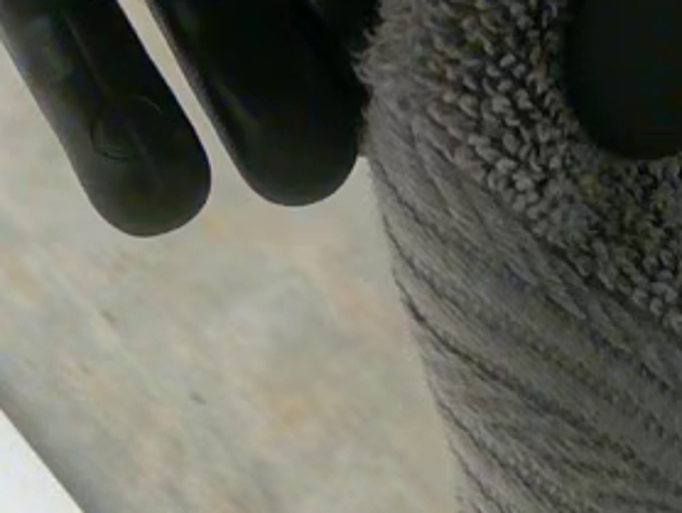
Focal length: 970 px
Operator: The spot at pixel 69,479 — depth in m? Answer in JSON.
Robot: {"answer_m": 0.769}
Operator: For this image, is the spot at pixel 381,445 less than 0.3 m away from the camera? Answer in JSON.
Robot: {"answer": false}
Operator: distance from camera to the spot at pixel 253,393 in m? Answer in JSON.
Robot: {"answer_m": 0.744}
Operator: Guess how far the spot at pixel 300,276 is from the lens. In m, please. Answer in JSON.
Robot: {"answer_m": 0.740}
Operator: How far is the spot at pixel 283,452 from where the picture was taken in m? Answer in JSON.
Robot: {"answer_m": 0.740}
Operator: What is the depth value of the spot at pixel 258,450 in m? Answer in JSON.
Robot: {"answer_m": 0.743}
